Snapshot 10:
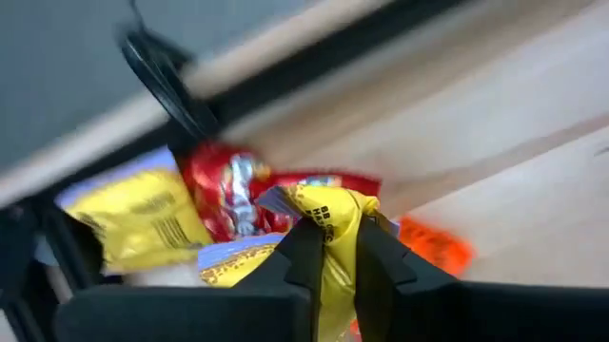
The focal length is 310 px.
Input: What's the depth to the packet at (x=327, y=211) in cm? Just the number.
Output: 8.5
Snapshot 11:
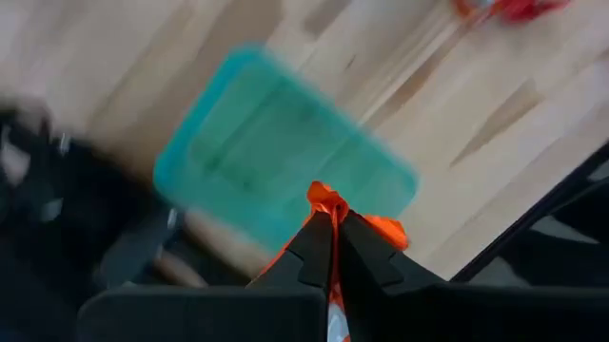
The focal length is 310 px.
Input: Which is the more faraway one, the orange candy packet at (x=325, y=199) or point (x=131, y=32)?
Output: point (x=131, y=32)
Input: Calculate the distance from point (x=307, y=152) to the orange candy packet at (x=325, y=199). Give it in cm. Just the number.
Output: 20.4
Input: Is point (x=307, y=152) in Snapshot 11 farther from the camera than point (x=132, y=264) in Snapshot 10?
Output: Yes
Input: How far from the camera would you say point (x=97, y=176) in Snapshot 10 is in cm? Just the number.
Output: 19.3
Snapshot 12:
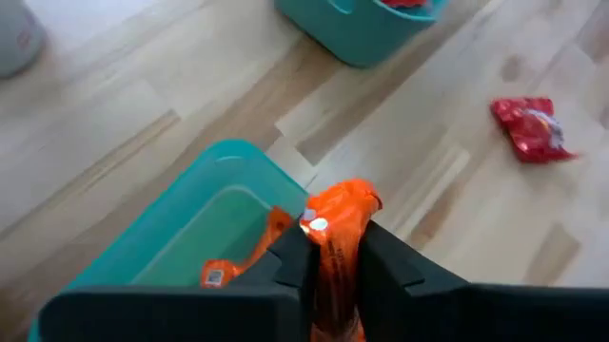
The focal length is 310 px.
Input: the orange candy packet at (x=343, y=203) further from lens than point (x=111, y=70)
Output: No
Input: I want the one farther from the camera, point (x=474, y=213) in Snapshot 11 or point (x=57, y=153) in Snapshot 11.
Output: point (x=474, y=213) in Snapshot 11
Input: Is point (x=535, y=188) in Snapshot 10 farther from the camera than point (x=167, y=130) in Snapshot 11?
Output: No
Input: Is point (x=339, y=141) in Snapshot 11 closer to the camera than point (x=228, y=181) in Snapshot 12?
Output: No
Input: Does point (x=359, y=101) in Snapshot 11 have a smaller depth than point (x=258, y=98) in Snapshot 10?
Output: No
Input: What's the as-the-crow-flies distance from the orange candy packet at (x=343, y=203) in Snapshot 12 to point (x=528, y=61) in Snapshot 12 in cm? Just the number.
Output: 34.2
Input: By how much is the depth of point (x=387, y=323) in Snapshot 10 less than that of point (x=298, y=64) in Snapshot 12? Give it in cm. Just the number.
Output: 18.2
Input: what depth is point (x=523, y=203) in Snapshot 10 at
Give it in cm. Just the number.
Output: 17.4
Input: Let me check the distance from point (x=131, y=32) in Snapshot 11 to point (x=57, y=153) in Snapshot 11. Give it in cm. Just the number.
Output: 11.9
